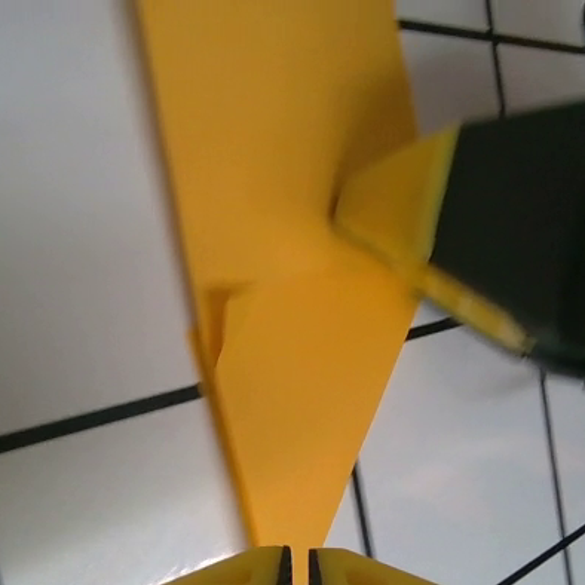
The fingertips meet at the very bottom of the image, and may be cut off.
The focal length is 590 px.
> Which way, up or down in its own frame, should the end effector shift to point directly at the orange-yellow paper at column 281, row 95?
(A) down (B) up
(B) up
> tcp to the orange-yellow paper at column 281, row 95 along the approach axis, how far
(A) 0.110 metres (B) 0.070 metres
(A) 0.110 metres
